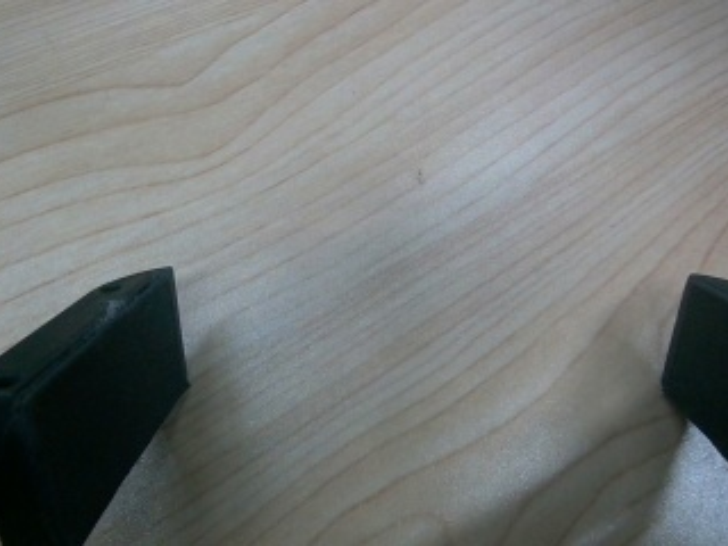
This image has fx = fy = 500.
what is distance of the surface at x=39, y=301 to the camera
Reply in plain English. Answer: The distance from the camera to the surface at x=39, y=301 is 104 millimetres.
Checking: how far is the surface at x=604, y=349 from the surface at x=155, y=230? Reply in plain English. Answer: The straight-line distance between the surface at x=604, y=349 and the surface at x=155, y=230 is 98 millimetres.
Please report the distance between the lens and the surface at x=408, y=342. Reply in plain English. Answer: The estimated depth of the surface at x=408, y=342 from the camera is 99 millimetres.
how far away is the surface at x=5, y=310 from the camera in this shot
Reply in plain English. Answer: The depth of the surface at x=5, y=310 is 104 millimetres.
Estimate the true distance between the surface at x=39, y=301 and the surface at x=5, y=310. Reply in plain English. Answer: The Euclidean distance from the surface at x=39, y=301 to the surface at x=5, y=310 measures 7 millimetres.
